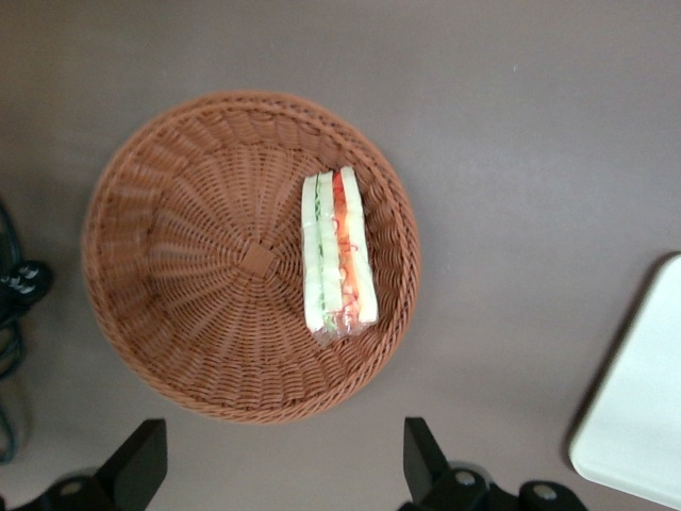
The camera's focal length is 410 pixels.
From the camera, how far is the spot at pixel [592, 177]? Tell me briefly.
40.0 centimeters or so.

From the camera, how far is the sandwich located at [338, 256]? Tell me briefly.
31.3 centimeters or so.

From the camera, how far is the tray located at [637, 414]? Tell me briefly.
43.9 centimeters or so.

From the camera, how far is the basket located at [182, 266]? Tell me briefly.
39.3 centimeters or so.

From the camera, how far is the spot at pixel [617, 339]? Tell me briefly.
42.9 centimeters or so.

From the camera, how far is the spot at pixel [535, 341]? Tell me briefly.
42.8 centimeters or so.

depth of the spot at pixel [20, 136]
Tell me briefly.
About 38.7 centimeters from the camera.

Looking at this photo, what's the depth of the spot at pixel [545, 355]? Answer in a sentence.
Its depth is about 43.1 centimeters.

